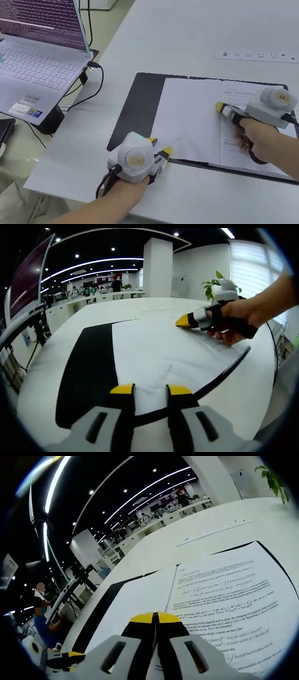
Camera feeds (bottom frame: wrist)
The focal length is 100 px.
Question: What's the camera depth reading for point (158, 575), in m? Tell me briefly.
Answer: Estimated at 0.223 meters.

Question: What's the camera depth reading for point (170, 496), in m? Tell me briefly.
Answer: Estimated at 3.699 meters.

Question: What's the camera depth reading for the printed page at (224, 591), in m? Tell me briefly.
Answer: Estimated at 0.097 meters.

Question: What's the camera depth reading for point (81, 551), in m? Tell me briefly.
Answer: Estimated at 3.428 meters.

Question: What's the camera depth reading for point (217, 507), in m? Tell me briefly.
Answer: Estimated at 0.517 meters.

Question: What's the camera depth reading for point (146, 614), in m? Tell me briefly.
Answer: Estimated at 0.096 meters.

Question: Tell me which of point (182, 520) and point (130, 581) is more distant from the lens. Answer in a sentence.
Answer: The farther one is point (182, 520).

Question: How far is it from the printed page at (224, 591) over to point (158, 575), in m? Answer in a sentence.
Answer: The distance is about 0.149 meters.

